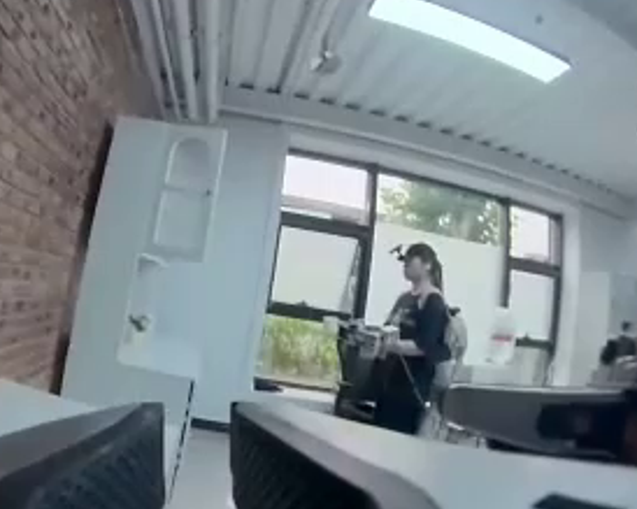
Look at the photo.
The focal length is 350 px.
proximity winner pixel (275,196) vs pixel (98,235): Pixel (98,235)
depth at pixel (191,314): 2.49 m
sensor-to-pixel (280,256) distance: 3.12 m
measured depth of pixel (47,73): 0.79 m
